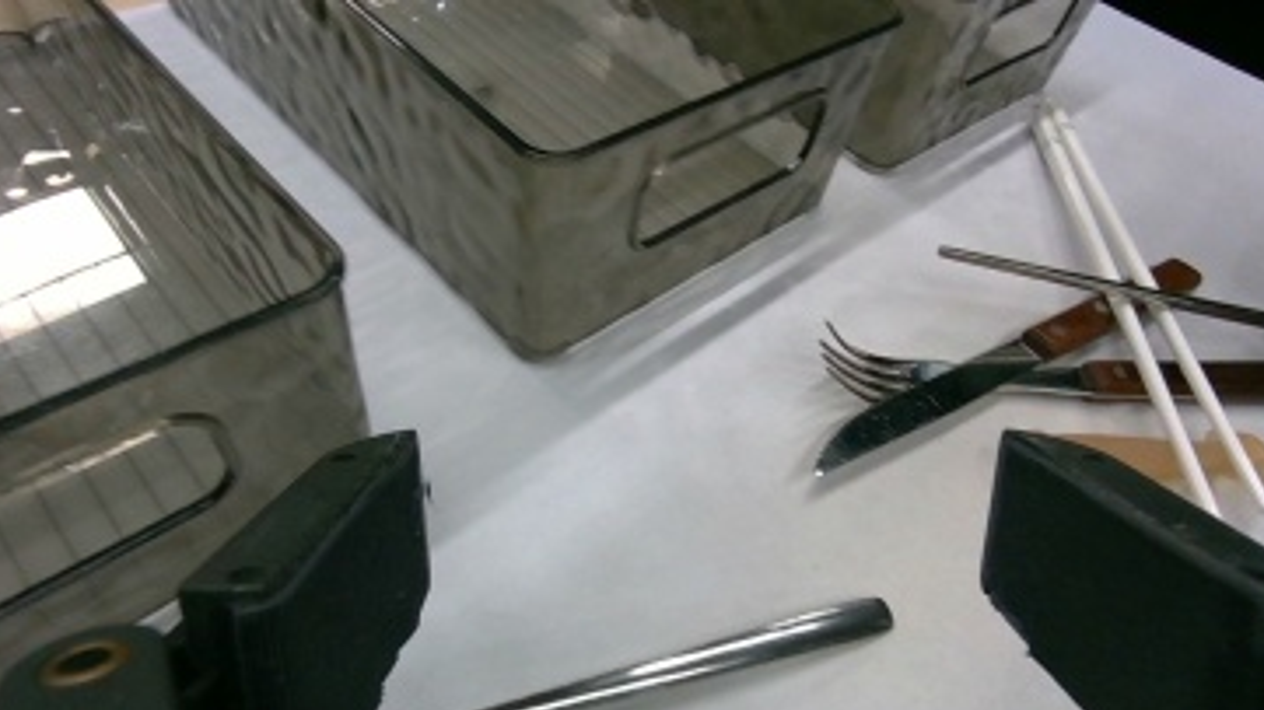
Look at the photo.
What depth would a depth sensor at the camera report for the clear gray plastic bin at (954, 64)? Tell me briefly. Around 29.5 cm.
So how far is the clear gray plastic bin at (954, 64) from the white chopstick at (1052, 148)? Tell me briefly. My estimate is 9.1 cm.
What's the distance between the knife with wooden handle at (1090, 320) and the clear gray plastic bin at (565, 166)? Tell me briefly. The distance is about 20.5 cm.
